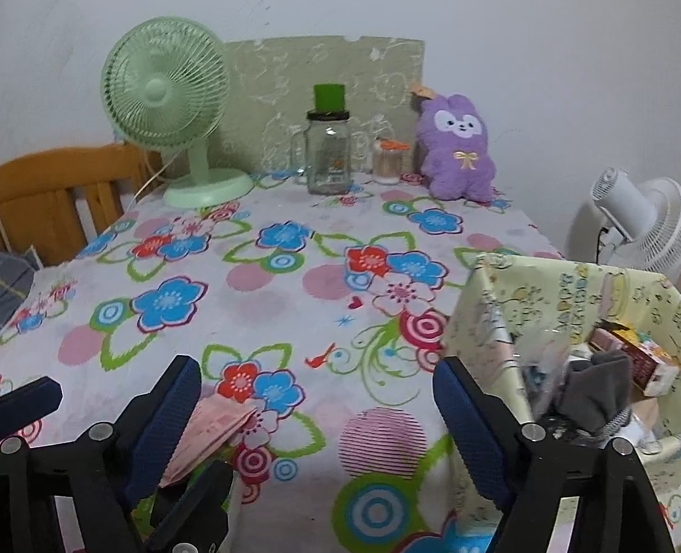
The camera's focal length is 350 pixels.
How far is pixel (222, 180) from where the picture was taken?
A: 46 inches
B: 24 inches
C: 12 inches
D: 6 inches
B
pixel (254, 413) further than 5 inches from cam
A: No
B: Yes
B
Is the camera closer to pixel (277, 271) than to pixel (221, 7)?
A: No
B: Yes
B
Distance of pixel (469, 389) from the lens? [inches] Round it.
4 inches
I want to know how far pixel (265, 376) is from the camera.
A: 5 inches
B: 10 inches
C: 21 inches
B
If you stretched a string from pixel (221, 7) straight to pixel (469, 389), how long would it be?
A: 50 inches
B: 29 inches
B
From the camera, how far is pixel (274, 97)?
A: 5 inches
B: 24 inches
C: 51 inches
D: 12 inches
B
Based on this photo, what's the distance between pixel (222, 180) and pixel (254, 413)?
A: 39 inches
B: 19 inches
B
